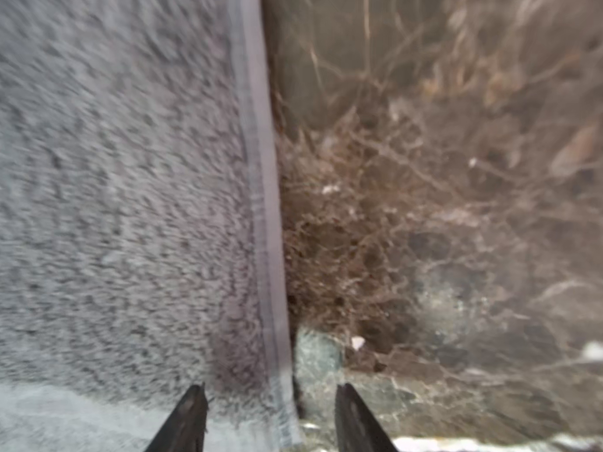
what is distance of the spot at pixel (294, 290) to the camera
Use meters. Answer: Roughly 0.100 m.
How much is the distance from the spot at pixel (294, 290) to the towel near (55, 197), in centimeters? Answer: roughly 8.0 cm
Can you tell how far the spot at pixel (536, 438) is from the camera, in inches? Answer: It's 4.1 in away.
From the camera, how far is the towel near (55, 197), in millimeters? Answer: It's about 83 mm away.
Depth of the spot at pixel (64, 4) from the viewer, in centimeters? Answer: That's 6.9 cm.
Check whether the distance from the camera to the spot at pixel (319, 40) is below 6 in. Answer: Yes.
